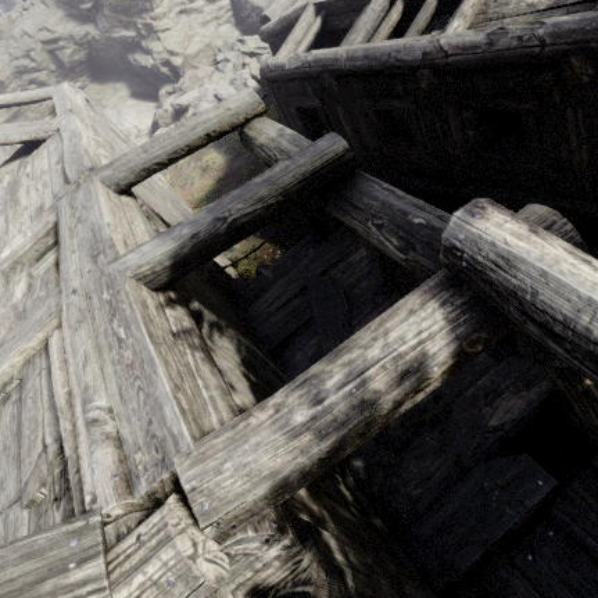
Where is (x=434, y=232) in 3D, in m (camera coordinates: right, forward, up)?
(0.97, 3.36, 0.50)

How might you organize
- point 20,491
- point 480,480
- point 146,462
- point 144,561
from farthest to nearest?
point 480,480, point 20,491, point 146,462, point 144,561

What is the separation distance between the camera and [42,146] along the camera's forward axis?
846 cm

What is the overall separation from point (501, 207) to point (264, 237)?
9.67 m

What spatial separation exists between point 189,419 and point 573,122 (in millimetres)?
6676

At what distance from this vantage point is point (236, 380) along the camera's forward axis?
409 cm

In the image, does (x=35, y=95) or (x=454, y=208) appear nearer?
(x=454, y=208)

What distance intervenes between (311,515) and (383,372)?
5.08 ft

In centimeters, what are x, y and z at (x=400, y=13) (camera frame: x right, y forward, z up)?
(201, 855, 572)

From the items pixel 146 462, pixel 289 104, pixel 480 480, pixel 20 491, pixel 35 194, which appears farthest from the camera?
pixel 289 104

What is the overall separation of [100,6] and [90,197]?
61.4 feet

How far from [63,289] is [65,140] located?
5.03 metres

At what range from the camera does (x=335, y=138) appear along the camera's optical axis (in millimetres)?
4091

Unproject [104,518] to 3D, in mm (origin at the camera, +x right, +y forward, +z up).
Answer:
(-1001, 2307, -1107)

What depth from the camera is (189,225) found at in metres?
3.83

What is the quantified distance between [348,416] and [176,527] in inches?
36.9

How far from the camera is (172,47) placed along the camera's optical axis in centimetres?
1738

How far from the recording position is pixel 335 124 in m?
9.89

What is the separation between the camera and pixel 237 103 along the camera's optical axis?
18.4ft

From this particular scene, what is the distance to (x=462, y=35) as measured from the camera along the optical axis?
6.49m

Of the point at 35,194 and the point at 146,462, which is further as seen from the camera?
the point at 35,194

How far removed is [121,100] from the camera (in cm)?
1941
